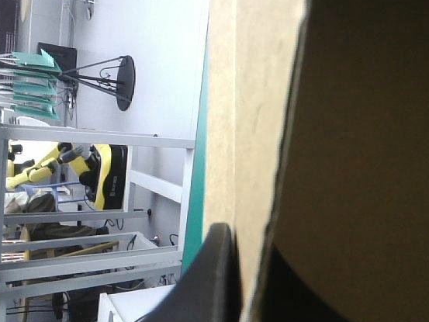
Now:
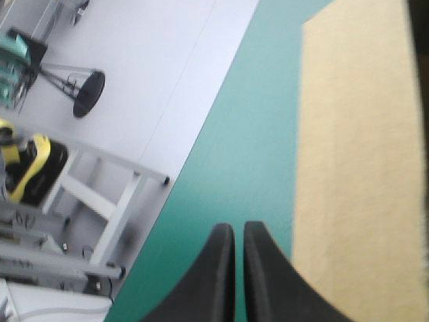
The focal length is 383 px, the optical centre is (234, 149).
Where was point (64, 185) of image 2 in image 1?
[133, 181]
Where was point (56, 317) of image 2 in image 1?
hidden
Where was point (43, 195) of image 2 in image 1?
[121, 195]
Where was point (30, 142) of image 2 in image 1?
[92, 147]
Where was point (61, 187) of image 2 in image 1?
[131, 183]
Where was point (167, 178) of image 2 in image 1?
hidden
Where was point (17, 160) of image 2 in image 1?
[86, 168]
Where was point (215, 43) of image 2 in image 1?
out of view
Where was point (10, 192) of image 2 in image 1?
[92, 201]
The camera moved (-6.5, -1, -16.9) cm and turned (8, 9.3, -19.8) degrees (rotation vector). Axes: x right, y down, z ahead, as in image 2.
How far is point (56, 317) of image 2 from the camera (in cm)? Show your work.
Match in image 1: hidden, so can't triangulate
Depth ≈ 156.8 cm
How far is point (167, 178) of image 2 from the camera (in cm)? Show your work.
Match in image 1: hidden, so can't triangulate
Depth ≈ 226.4 cm
